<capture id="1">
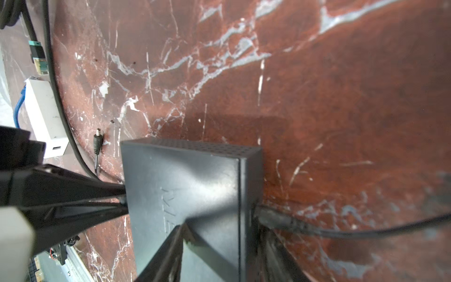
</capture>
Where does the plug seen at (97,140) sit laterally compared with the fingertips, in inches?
Left by 5.5 inches.
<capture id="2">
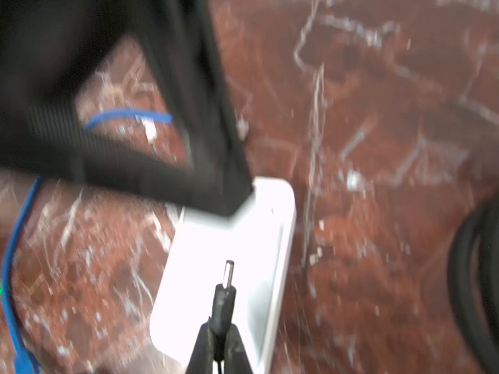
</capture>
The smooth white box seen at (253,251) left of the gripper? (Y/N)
N.
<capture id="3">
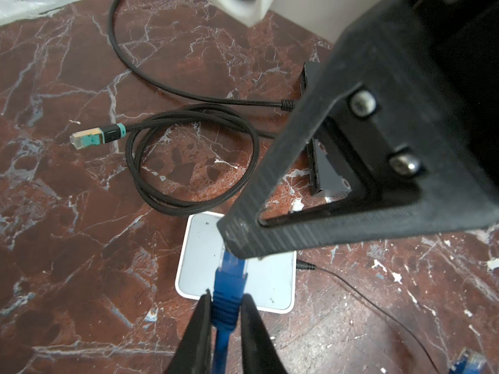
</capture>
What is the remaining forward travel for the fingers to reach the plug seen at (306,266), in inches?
3.4 inches.
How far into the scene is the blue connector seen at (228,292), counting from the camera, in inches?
3.5 inches.
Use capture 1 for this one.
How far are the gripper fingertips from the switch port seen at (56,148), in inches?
11.9 inches.
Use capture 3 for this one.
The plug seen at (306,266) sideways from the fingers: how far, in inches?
Right by 3.1 inches.
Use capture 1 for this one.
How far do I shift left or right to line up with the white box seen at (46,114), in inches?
Left by 10.1 inches.
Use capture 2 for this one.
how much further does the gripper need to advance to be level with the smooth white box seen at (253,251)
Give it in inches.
1.6 inches.
